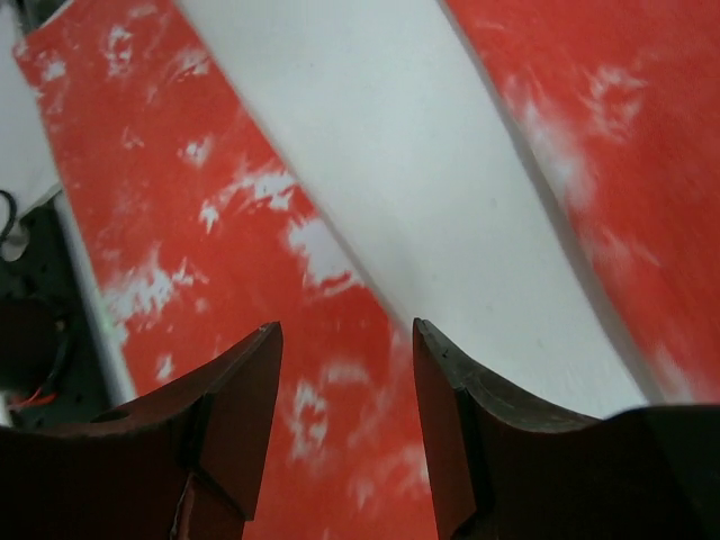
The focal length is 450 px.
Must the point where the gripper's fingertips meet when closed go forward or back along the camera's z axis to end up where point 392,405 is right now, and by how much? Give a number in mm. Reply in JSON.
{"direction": "forward", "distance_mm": 59}

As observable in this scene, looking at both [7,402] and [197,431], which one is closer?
[197,431]

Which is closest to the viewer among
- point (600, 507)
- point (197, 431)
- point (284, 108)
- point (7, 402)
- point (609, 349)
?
point (600, 507)

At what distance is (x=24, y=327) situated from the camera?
0.27 metres

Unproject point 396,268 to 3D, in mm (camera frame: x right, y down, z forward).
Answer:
(17, -2, 226)

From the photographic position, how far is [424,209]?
224 mm

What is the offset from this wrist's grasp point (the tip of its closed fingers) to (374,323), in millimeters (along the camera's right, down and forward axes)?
(11, 6, 73)

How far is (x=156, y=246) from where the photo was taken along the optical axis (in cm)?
28.4

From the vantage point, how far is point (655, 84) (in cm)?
18.9

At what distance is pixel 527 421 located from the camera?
0.07 meters

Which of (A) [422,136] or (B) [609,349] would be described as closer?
(B) [609,349]

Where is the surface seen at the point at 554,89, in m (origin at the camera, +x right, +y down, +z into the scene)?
(0.090, -0.086, 0.207)

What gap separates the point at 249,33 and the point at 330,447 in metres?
0.25

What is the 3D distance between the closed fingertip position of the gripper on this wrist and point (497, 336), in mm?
88

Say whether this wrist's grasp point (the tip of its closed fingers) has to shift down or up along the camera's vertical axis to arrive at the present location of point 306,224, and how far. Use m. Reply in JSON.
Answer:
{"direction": "up", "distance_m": 0.046}

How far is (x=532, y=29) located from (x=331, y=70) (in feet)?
0.36

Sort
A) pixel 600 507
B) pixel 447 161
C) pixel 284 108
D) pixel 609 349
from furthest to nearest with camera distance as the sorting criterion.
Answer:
pixel 284 108
pixel 447 161
pixel 609 349
pixel 600 507

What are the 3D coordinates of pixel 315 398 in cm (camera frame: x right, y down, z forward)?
(-2.4, 6.4, 22.6)

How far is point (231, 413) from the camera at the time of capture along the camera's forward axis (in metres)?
0.09

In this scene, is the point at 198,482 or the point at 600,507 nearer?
the point at 600,507

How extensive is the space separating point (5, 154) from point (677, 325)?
0.47 m

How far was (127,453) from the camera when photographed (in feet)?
0.17

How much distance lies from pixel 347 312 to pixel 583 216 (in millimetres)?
119

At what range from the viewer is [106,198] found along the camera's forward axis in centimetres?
30.8

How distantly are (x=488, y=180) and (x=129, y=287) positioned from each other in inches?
9.13

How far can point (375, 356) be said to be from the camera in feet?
0.72

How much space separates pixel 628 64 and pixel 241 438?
0.708 feet
